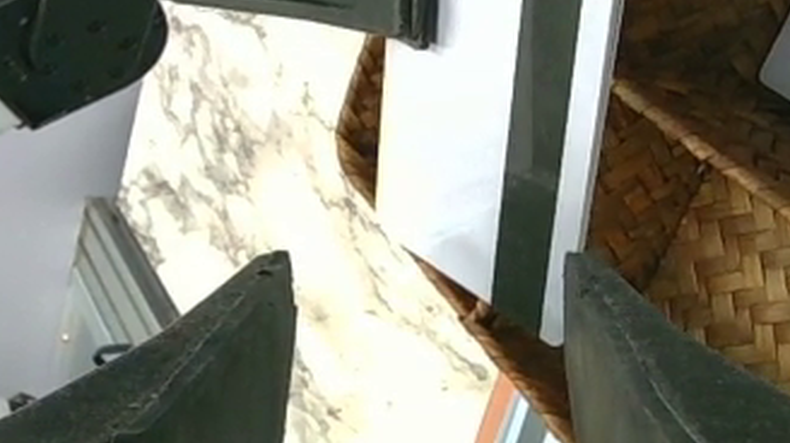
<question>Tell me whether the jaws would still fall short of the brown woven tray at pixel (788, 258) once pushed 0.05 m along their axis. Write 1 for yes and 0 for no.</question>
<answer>1</answer>
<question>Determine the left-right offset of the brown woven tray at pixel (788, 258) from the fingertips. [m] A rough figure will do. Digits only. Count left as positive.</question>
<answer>-0.11</answer>
